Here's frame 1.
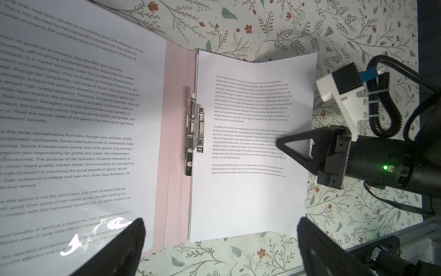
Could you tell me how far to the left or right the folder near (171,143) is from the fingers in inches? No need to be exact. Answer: 3 inches to the left
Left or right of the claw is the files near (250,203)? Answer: right
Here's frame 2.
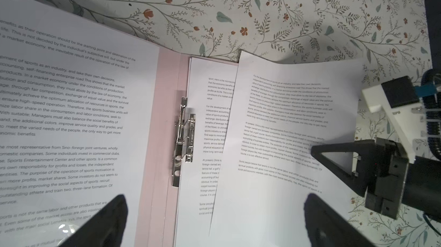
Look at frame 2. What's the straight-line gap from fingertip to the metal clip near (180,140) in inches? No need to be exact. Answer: approximately 8 inches
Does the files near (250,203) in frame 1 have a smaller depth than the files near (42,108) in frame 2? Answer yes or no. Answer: no
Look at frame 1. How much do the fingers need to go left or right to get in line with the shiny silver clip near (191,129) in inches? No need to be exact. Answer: 2 inches to the left
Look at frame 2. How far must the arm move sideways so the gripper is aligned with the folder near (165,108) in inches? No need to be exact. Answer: 3 inches to the left
